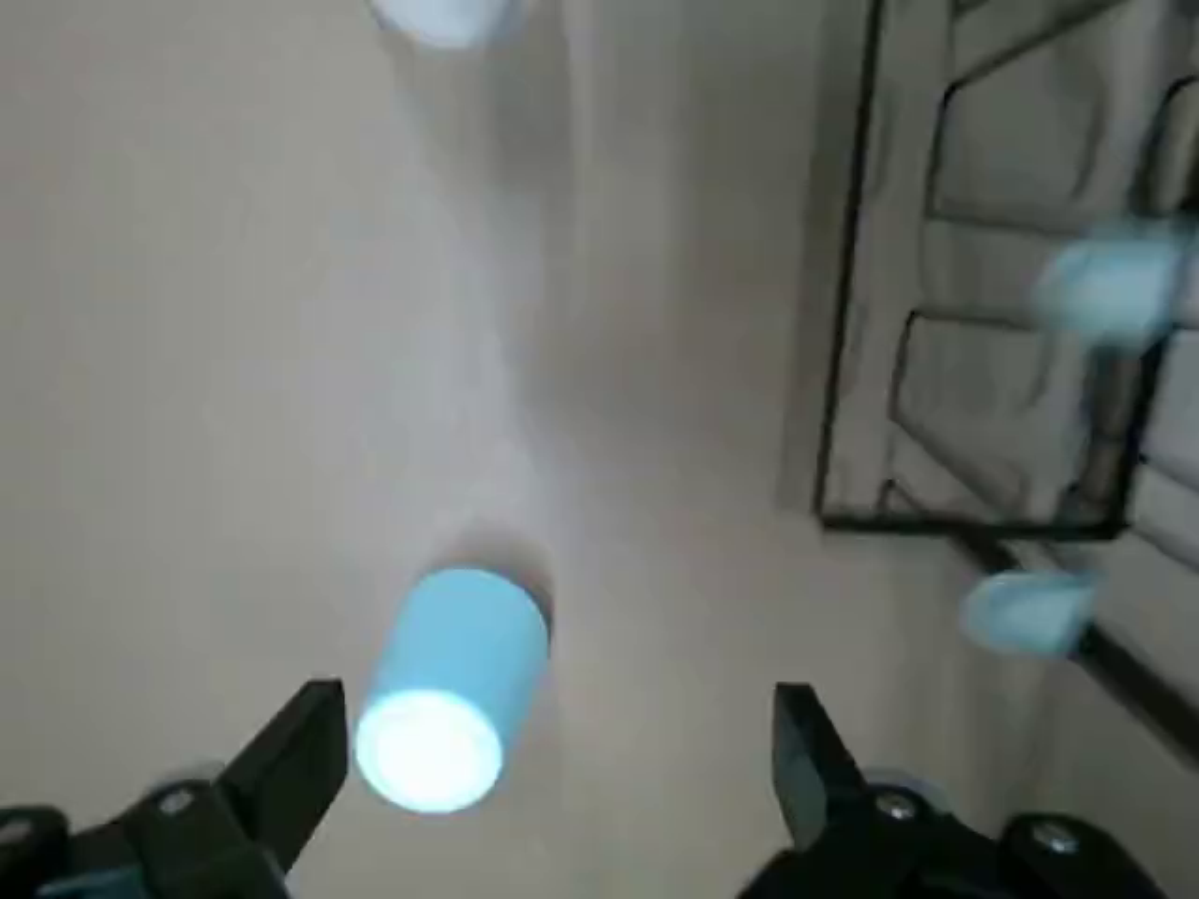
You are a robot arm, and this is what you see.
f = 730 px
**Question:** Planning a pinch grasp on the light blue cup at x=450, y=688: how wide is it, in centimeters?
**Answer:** 6.3

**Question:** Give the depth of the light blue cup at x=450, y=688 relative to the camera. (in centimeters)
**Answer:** 27.3

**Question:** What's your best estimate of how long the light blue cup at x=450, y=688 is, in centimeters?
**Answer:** 10.5

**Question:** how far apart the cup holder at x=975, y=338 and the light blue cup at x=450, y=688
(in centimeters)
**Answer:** 25.3

